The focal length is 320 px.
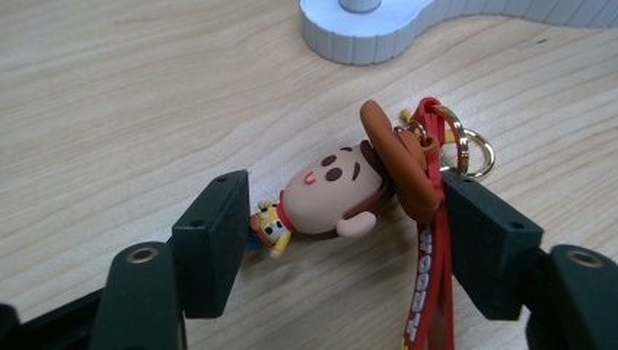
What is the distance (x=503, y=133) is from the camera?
0.132 meters

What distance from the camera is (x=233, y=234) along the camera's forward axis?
8.1 centimetres

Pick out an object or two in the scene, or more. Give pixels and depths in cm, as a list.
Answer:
- cowboy-figure keychain [343, 193]: 8.3 cm
- wooden table [131, 94]: 14.7 cm

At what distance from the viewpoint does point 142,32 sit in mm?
166

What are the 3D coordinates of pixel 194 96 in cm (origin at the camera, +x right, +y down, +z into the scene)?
(-5.3, -3.6, 14.5)

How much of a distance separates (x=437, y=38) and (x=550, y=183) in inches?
3.34

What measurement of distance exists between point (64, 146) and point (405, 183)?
142mm

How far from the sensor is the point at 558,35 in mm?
156

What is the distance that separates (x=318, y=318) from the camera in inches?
4.05

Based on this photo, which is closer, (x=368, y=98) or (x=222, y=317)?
(x=222, y=317)

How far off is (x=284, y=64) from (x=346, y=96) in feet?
0.115

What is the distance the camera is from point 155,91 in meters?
0.148

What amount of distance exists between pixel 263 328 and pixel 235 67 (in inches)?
4.55

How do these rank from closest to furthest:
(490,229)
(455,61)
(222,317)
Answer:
1. (490,229)
2. (222,317)
3. (455,61)

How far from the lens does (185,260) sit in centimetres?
6.7

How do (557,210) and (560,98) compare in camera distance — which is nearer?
(557,210)

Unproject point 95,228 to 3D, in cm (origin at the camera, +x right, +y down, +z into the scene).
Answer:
(-8.1, 2.0, 11.9)

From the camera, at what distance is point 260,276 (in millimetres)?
109
